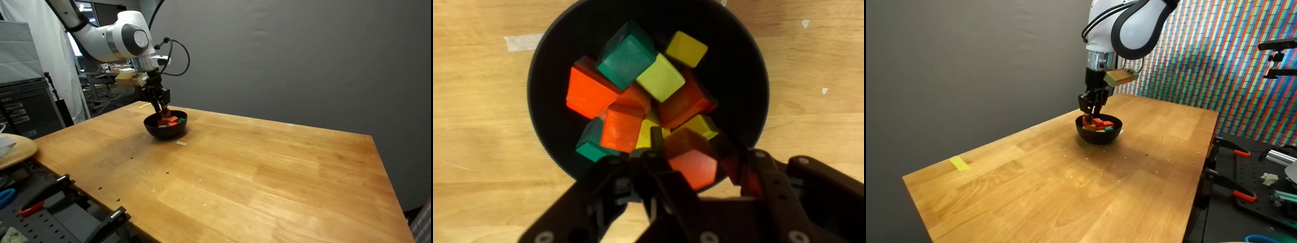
<question>Which sits in front relative to the camera, the bright orange-red block at (589, 92) or the pale wooden tabletop at (481, 135)?
A: the pale wooden tabletop
B: the bright orange-red block</question>
<answer>B</answer>
<question>What distance is the dark green block at (592, 148) from the camera at?
A: 13 inches
B: 8 inches</question>
<answer>B</answer>
<question>Guess how far the orange block at (621, 133) is from the lens.
A: 5 inches
B: 8 inches</question>
<answer>B</answer>
<question>what depth is the yellow block at (643, 133) at
A: 23 inches
B: 14 inches
C: 8 inches</question>
<answer>C</answer>
<question>How far is the orange block at (621, 133) from the yellow block at (643, 133) in inches? No need to be exact.</question>
<answer>1 inch</answer>
